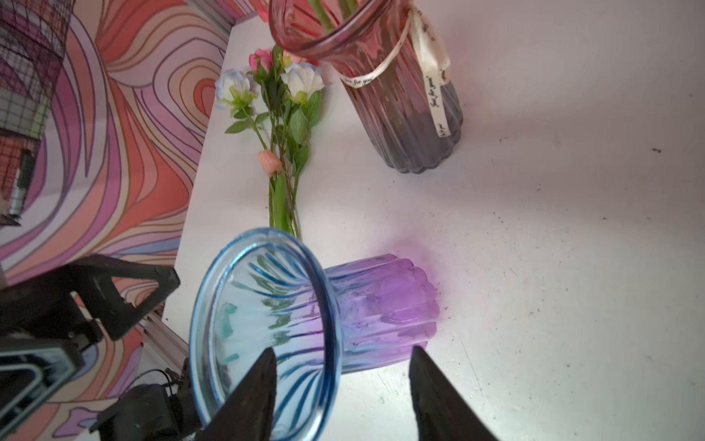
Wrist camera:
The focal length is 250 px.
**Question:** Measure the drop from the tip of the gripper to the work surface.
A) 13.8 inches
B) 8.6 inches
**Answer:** B)

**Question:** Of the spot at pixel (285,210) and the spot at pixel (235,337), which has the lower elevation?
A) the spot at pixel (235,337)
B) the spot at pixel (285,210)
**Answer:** B)

